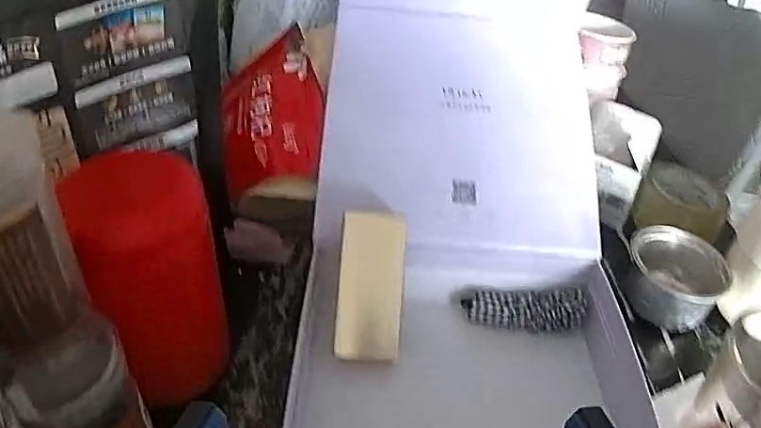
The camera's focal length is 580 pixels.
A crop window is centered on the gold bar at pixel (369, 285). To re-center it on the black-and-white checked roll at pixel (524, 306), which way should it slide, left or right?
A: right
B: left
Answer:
A
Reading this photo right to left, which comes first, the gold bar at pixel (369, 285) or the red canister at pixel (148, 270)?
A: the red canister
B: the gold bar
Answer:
B
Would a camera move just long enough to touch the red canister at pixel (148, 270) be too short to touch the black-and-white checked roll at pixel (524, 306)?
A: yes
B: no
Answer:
A
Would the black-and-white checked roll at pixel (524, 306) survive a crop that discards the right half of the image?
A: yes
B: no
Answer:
B
